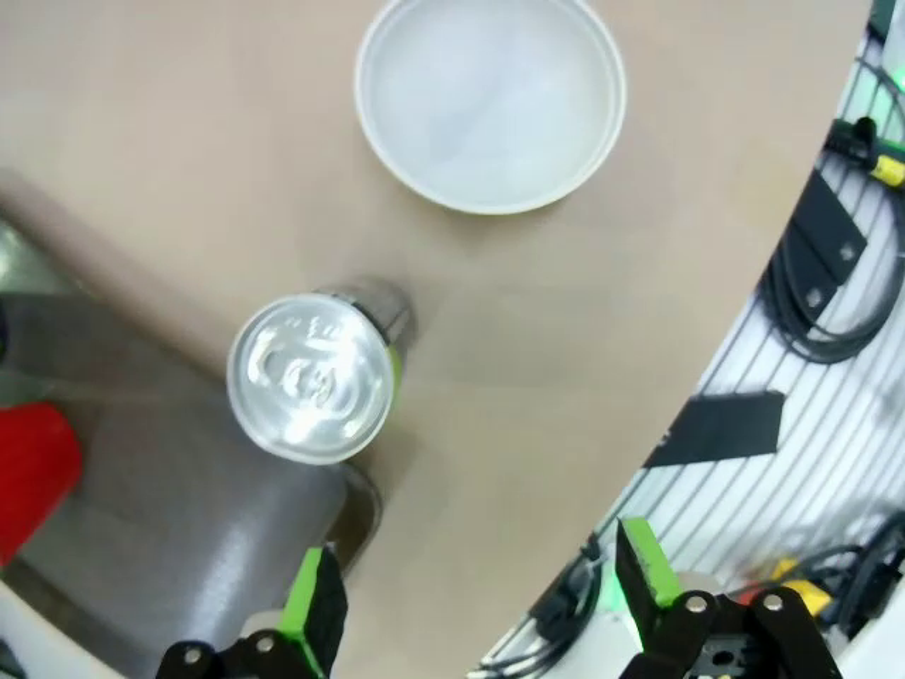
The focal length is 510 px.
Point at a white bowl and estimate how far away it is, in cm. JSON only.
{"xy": [489, 99], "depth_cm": 21.0}
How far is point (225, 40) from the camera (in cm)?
20.4
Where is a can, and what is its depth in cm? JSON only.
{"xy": [313, 378], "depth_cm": 12.1}
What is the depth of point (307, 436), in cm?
12.5
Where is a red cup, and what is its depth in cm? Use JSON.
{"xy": [28, 474], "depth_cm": 21.0}
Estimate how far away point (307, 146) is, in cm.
22.0
